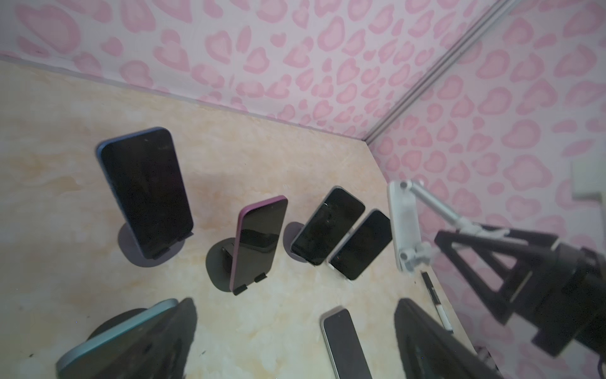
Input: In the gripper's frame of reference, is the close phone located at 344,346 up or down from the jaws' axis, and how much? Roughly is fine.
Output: 322 millimetres down
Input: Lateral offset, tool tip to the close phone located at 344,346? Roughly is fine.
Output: 92 millimetres to the right
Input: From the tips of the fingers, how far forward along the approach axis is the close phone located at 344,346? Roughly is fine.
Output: 161 millimetres
